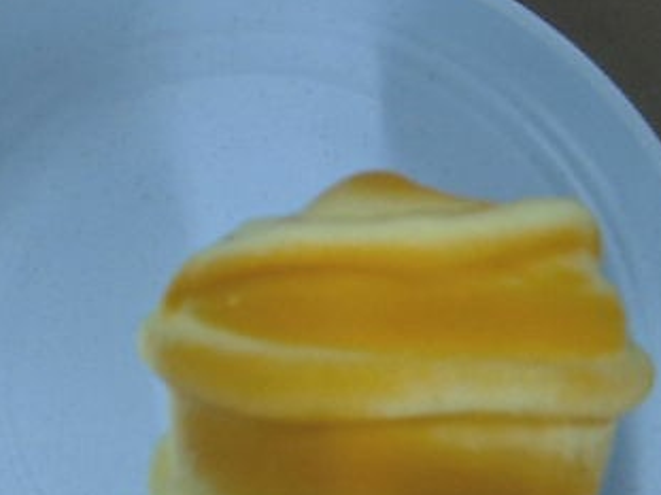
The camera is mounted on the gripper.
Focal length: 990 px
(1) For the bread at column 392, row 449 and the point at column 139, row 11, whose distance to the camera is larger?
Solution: The point at column 139, row 11.
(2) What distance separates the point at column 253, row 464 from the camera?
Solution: Roughly 11.3 cm.
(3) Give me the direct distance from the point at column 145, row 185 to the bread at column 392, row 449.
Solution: Roughly 12.1 cm.
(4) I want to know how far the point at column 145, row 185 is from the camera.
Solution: Roughly 21.8 cm.
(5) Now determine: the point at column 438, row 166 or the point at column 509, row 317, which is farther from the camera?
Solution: The point at column 438, row 166.
